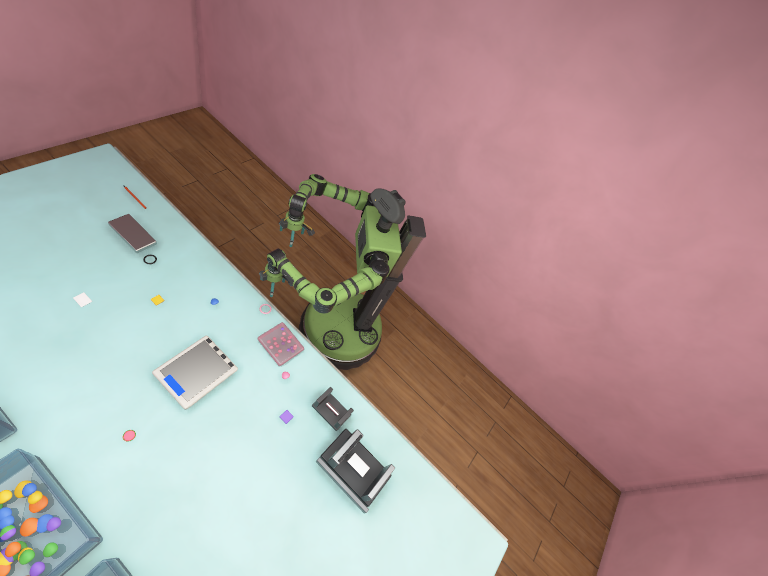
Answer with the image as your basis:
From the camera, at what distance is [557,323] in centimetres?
240.3

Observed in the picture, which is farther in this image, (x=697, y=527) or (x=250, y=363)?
(x=697, y=527)

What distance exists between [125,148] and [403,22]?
243.3 centimetres

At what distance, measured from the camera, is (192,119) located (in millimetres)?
3469

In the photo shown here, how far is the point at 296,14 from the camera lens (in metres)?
2.392

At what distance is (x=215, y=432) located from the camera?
1.556 metres

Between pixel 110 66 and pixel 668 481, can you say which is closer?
pixel 668 481

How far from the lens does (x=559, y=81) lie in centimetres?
170.7

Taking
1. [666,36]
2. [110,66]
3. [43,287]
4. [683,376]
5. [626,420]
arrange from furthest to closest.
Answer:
[110,66] > [626,420] > [683,376] > [43,287] > [666,36]

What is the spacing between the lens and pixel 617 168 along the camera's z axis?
1.746m

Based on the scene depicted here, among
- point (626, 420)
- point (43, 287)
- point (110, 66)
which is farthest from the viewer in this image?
point (110, 66)

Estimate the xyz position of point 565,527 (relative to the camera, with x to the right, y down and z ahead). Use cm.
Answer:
(121.8, 160.7, 257.0)

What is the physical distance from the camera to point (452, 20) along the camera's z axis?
1848 mm

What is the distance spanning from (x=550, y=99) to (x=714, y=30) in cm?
57.8

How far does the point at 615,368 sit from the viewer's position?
2.314 m

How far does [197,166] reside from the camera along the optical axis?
3.202 meters

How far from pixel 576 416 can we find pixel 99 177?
3305mm

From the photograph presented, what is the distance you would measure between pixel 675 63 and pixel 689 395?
1.690 meters

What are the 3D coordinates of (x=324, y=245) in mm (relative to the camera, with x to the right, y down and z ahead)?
(-495, -353, 3186)

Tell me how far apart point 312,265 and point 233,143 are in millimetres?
1450

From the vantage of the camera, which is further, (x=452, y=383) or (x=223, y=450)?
(x=452, y=383)

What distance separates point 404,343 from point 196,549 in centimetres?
184.9

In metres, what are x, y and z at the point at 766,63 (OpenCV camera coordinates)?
(1.301, -0.764, 1.303)
